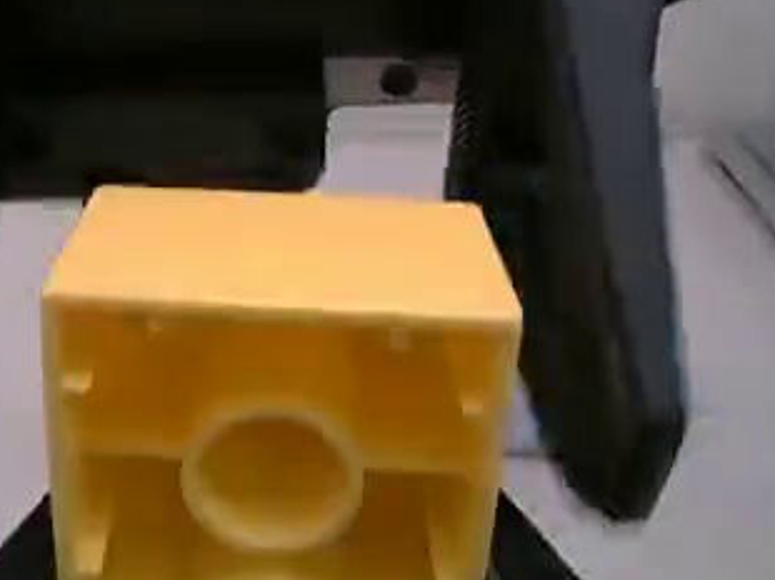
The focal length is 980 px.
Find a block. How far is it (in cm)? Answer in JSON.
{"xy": [278, 368], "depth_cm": 7.0}
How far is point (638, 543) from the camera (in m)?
0.512
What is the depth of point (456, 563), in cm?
7.3
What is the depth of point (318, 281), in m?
0.071
